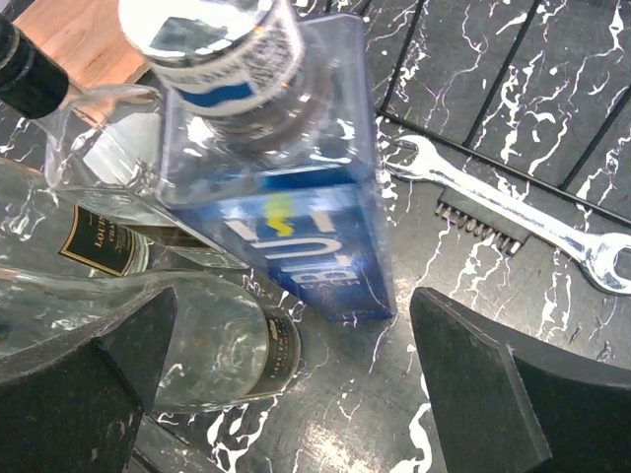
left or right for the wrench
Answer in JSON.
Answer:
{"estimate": "right"}
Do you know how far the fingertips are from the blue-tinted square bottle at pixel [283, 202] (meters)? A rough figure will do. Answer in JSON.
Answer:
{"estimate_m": 0.05}
